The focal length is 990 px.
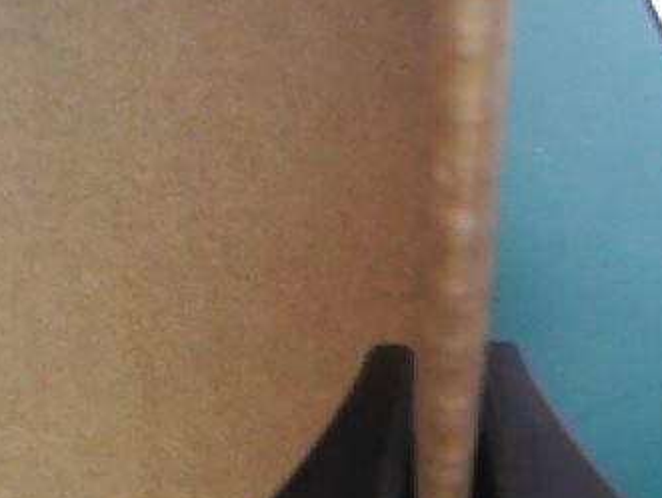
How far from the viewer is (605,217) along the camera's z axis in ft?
0.937

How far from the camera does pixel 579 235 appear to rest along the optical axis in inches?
11.28

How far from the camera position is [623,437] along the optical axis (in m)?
0.289

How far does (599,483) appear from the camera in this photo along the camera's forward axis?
3.50 inches

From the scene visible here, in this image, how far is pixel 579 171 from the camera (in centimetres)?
28.5

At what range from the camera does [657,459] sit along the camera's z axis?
0.946 feet

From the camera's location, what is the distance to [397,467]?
0.091 m
